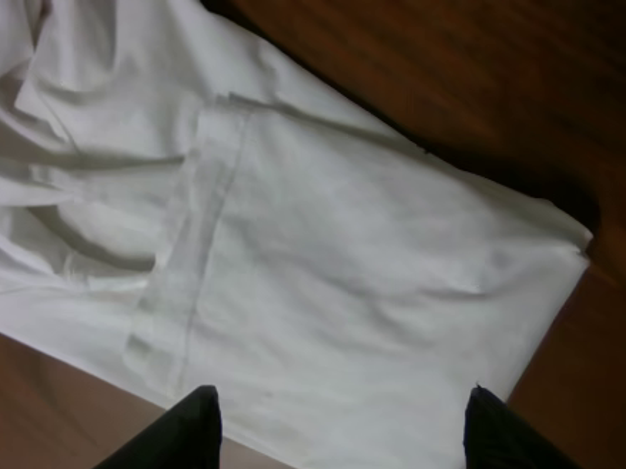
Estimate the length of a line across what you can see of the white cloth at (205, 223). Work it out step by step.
True size ≈ 21.0 cm
Endpoints: (127, 390), (284, 57)
Size in the image = √((284 − 127)² + (390 − 57)²) = 368 px
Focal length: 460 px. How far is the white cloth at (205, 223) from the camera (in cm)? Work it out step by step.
Depth = focal length × true size ÷ size in the image = 460 × 21.0 ÷ 368 = 26.2 cm
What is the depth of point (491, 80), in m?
0.22
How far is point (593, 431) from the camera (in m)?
0.24
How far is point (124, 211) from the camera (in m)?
0.26
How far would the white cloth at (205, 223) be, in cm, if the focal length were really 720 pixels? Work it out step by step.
Depth = focal length × true size ÷ size in the image = 720 × 21.0 ÷ 368 = 41.1 cm
